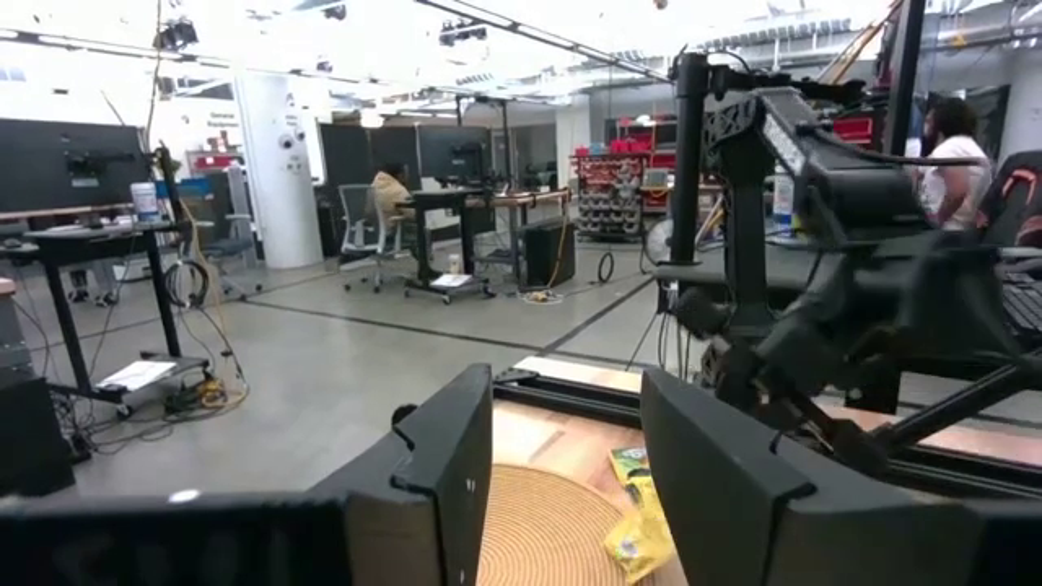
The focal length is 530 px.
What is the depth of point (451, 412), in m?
0.082
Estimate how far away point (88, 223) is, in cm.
280.6
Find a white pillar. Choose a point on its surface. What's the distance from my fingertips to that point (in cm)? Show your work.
Where the fingertips would meet: at (574, 390), depth ≈ 11.0 cm
White pillar: at (269, 119), depth ≈ 568.6 cm
Ahead = object depth - fingertip depth = 568.6 - 11.0 = 557.6 cm
Right of the fingertips ≈ -279.0 cm
Down from the fingertips ≈ -195.4 cm
Total distance = √(ahead² + right² + down²) = √(557.6² + (-279.0)² + (-195.4)²) = 653.4 cm
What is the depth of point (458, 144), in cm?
451.1
